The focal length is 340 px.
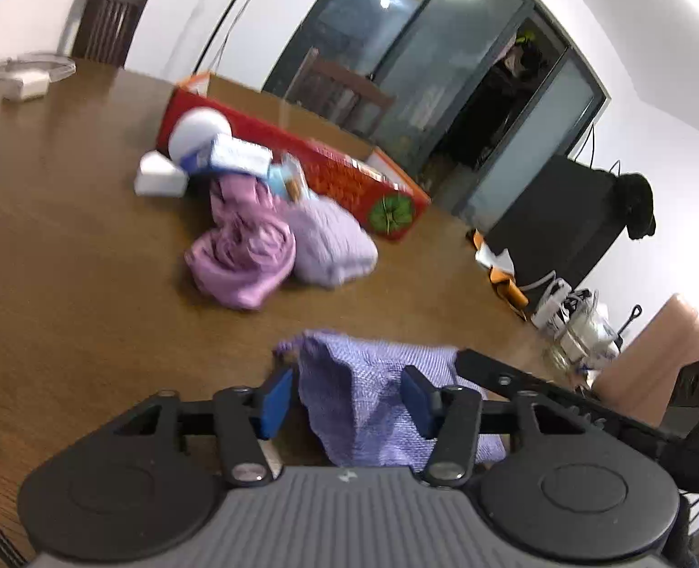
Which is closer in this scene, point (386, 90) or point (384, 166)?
point (384, 166)

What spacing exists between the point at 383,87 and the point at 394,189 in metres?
1.91

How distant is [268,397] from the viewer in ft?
0.33

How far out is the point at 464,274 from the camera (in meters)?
0.51

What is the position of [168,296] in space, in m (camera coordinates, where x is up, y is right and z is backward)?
(-0.006, -0.101, -0.170)

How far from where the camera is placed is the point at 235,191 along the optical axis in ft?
0.72

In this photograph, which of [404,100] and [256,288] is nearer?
[256,288]

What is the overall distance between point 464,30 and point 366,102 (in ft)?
3.96

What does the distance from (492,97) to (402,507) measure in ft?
11.44

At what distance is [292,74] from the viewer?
5.706 feet

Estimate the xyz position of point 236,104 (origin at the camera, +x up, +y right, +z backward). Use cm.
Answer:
(28.3, -17.7, -46.0)

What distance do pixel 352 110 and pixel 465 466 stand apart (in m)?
1.50

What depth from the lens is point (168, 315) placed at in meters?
0.16

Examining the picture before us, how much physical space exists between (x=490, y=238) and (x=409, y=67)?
1625 mm

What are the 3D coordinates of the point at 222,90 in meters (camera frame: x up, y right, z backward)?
(0.302, -0.197, -0.438)

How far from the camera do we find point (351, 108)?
133.6cm

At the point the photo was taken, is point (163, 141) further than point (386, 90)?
No

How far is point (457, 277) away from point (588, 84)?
2.88m

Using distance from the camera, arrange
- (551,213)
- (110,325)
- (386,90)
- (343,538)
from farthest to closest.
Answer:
(386,90) → (551,213) → (110,325) → (343,538)

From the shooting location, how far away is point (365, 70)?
181.3 cm

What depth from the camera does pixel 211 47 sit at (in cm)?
137.4

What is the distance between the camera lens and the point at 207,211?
25.5 cm

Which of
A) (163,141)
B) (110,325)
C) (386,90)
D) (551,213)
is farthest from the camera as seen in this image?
(386,90)
